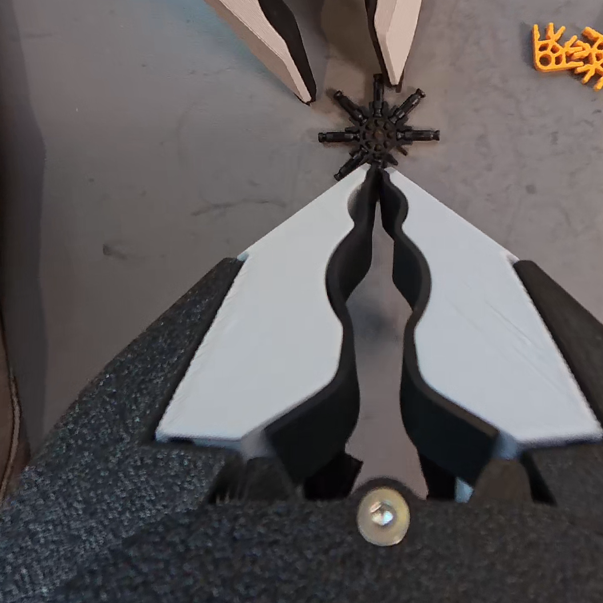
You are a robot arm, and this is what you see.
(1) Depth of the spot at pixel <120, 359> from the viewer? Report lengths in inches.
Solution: Roughly 3.3 in.
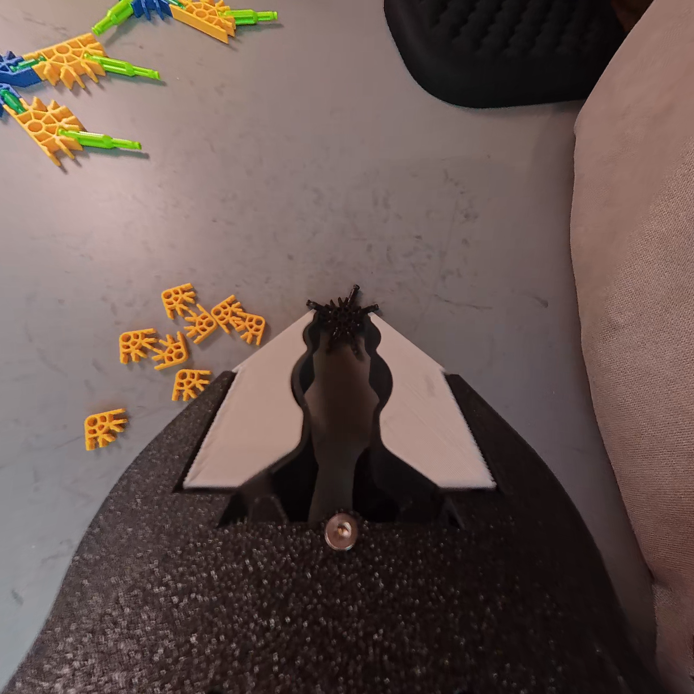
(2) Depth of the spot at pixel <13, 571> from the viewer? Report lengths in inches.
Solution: Roughly 4.4 in.
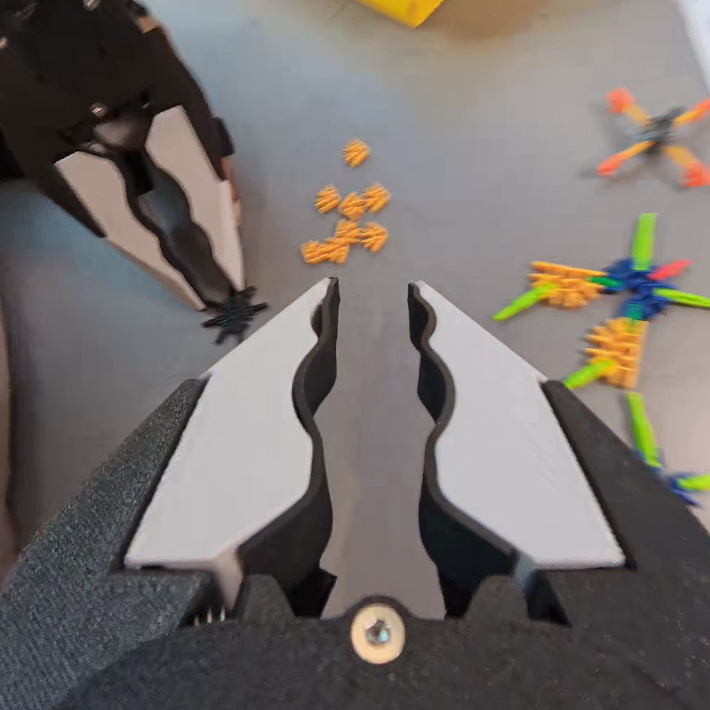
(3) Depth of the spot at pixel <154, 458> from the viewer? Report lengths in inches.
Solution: Roughly 3.2 in.
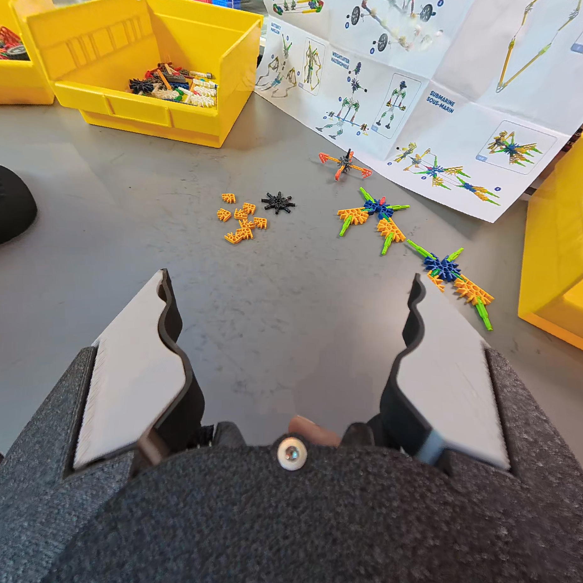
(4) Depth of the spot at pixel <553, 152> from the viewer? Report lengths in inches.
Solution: Roughly 12.2 in.
